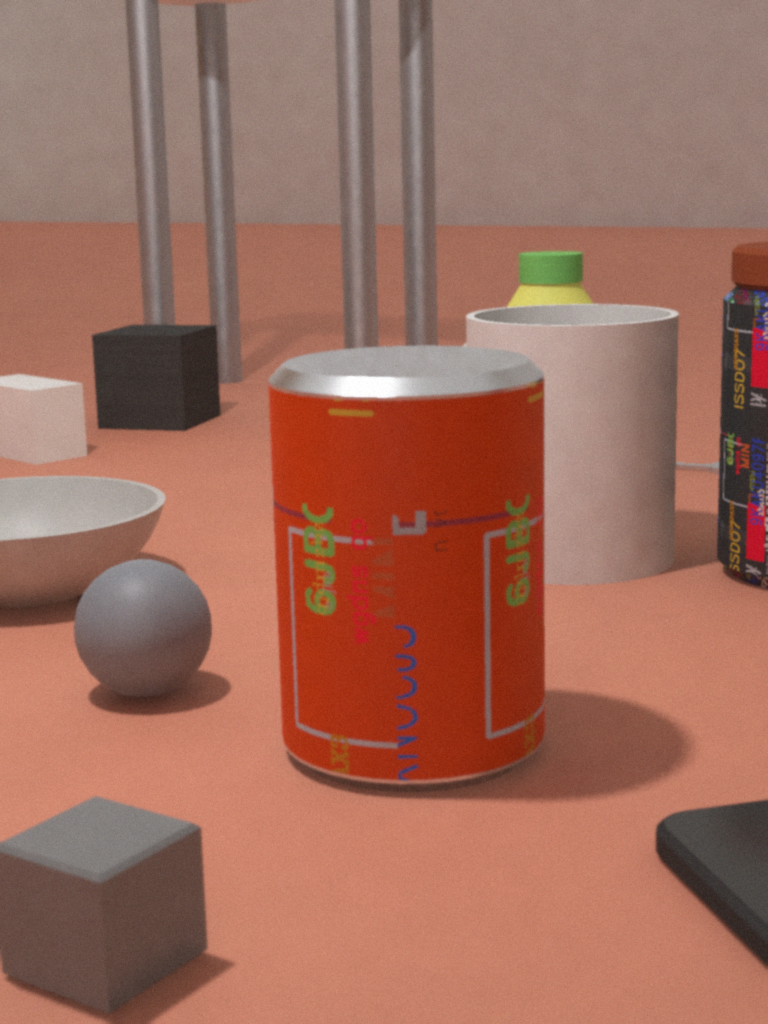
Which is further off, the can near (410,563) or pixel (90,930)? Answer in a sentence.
From the camera's viewpoint, the farther of the can near (410,563) and pixel (90,930) is the can near (410,563).
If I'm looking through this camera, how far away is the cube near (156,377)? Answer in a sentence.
The camera sees the cube near (156,377) at a depth of 968mm.
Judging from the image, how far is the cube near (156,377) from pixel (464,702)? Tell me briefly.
The distance from the cube near (156,377) to pixel (464,702) is 598mm.
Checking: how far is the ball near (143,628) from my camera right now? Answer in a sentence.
In this image, the depth of the ball near (143,628) is roughly 471mm.
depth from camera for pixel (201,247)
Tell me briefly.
In camera coordinates, pixel (201,247) has a depth of 2948mm.
